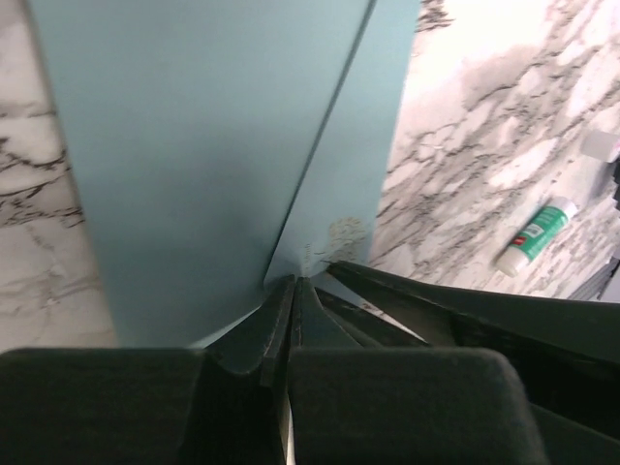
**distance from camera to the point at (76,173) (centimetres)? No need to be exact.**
roughly 9 centimetres

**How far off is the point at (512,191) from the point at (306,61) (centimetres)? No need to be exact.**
roughly 19 centimetres

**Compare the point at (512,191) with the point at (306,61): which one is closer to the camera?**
the point at (306,61)

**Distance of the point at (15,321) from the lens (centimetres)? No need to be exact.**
roughly 10 centimetres

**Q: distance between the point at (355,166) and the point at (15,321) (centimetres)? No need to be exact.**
roughly 12 centimetres

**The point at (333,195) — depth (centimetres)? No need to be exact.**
roughly 14 centimetres

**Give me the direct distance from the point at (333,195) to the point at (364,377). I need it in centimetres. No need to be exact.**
roughly 12 centimetres

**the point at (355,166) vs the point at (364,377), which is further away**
the point at (355,166)

